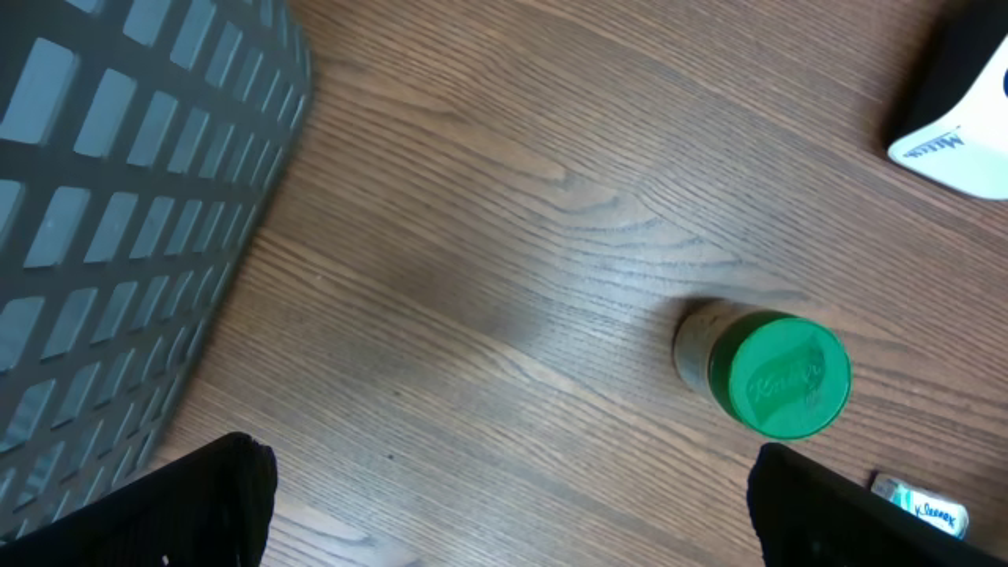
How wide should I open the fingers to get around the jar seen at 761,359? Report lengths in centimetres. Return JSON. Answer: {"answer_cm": 6.1}
